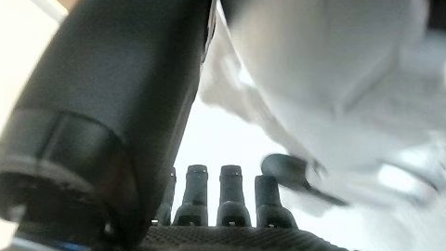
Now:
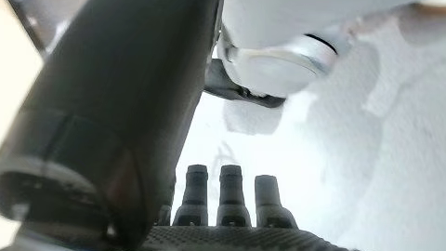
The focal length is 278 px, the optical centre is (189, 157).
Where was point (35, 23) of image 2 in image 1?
hidden
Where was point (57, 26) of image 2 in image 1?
hidden
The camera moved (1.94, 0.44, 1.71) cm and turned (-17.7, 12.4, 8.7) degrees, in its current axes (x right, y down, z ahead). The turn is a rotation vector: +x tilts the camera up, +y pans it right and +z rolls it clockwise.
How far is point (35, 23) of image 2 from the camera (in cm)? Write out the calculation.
Match in image 1: hidden, so can't triangulate
Estimated depth ≈ 71.3 cm
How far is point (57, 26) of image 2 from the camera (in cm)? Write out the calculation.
Match in image 1: hidden, so can't triangulate
Estimated depth ≈ 70.9 cm
